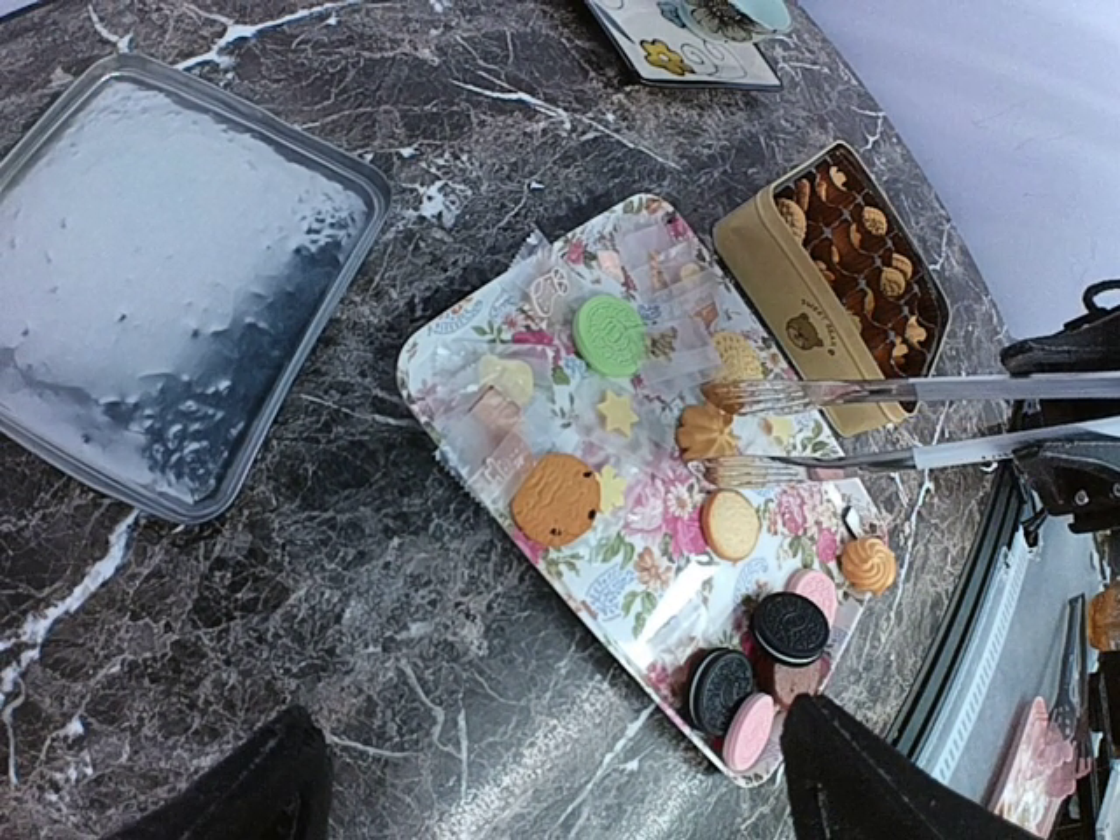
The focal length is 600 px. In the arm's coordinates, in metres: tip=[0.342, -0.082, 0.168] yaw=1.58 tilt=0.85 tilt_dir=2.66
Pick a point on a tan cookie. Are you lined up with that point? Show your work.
Tan cookie: at (553, 508)
Spot straight below the gripper: (378, 663)
Gap right in the picture: about 0.076 m
Gap up in the picture: about 0.068 m
Picture right, in the arm's axes = (cos(yaw), sin(yaw)) = (cos(1.58), sin(1.58)) = (-0.009, 1.000)
Picture up, in the arm's axes = (-sin(yaw), cos(yaw)) = (-1.000, -0.009)
Move = gap right * picture right + gap up * picture up = 0.076 * (-0.009, 1.000) + 0.068 * (-1.000, -0.009) = (-0.069, 0.075) m
New position = tip + move = (0.342, -0.082) + (-0.069, 0.075) = (0.273, -0.007) m
Distance to move = sqrt((-0.069)^2 + 0.075^2) = 0.102 m
Lined up (within 0.02 m)? 0.102 >= 0.02, so no
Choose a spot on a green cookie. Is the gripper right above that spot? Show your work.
Green cookie: at (608, 328)
Spot straight below the gripper: (378, 663)
Gap right in the picture: about 0.106 m
Gap up in the picture: about 0.161 m
Picture right, in the arm's axes = (cos(yaw), sin(yaw)) = (cos(1.58), sin(1.58)) = (-0.009, 1.000)
Picture up, in the arm's axes = (-sin(yaw), cos(yaw)) = (-1.000, -0.009)
Move = gap right * picture right + gap up * picture up = 0.106 * (-0.009, 1.000) + 0.161 * (-1.000, -0.009) = (-0.162, 0.105) m
New position = tip + move = (0.342, -0.082) + (-0.162, 0.105) = (0.180, 0.023) m
Distance to move = sqrt((-0.162)^2 + 0.105^2) = 0.193 m
Lined up (within 0.02 m)? 0.193 >= 0.02, so no
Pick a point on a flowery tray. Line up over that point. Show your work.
Flowery tray: at (643, 581)
Spot straight below the gripper: (378, 663)
Gap right in the picture: about 0.127 m
Gap up in the picture: about 0.035 m
Picture right, in the arm's axes = (cos(yaw), sin(yaw)) = (cos(1.58), sin(1.58)) = (-0.009, 1.000)
Picture up, in the arm's axes = (-sin(yaw), cos(yaw)) = (-1.000, -0.009)
Move = gap right * picture right + gap up * picture up = 0.127 * (-0.009, 1.000) + 0.035 * (-1.000, -0.009) = (-0.036, 0.127) m
New position = tip + move = (0.342, -0.082) + (-0.036, 0.127) = (0.306, 0.045) m
Distance to move = sqrt((-0.036)^2 + 0.127^2) = 0.132 m
Lined up before the move (within 0.02 m)? 0.132 >= 0.02, so no
